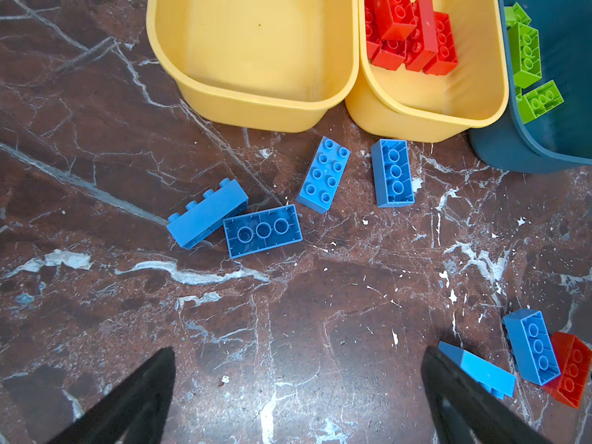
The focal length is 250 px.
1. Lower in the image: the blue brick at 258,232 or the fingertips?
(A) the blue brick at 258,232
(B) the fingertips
B
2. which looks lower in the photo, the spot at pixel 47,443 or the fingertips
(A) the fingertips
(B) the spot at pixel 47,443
B
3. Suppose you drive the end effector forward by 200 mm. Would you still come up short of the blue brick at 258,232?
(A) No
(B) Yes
A
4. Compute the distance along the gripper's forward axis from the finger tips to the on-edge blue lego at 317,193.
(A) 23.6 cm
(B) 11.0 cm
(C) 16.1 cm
C
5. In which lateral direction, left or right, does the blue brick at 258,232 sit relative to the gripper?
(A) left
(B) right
A
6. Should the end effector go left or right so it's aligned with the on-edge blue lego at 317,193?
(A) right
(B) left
A
